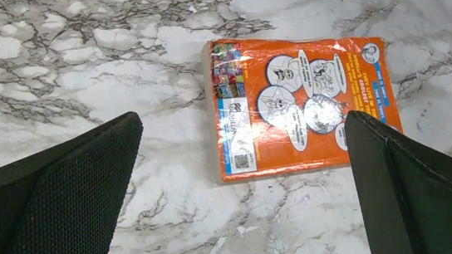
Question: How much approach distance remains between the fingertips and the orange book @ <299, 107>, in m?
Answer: 0.117 meters

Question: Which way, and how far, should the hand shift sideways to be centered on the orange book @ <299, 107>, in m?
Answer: right: 0.046 meters

